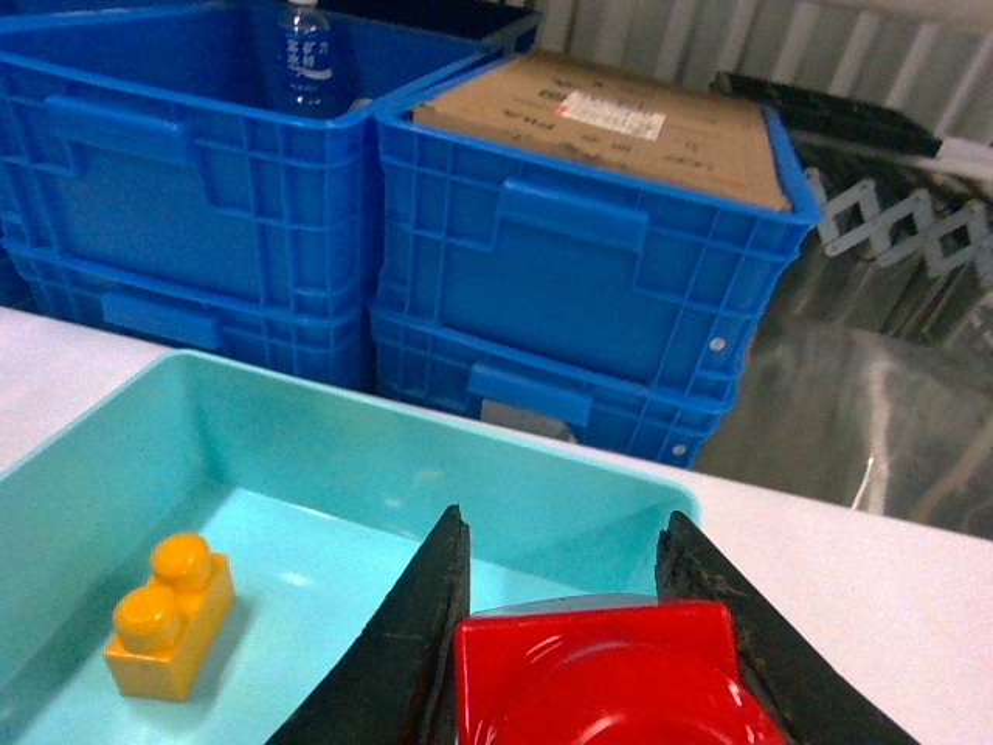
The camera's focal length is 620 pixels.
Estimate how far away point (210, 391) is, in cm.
37.5
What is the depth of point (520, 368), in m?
0.511
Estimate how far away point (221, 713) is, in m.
0.299
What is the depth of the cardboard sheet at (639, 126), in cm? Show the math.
Actual size ≈ 28.1 cm
Opposite edges: (467, 83), (774, 160)
Size in the image = sqrt((774 - 467)^2 + (160 - 83)^2) = 317 px
Distance = focal length * actual size / size in the image = 620 * 28.1 / 317 = 55.0 cm
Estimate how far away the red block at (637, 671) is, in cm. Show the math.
Actual size ≈ 3.1 cm
Opposite edges: (455, 671), (739, 671)
Size in the image = 739 - 455 = 284 px
Distance = focal length * actual size / size in the image = 620 * 3.1 / 284 = 6.8 cm
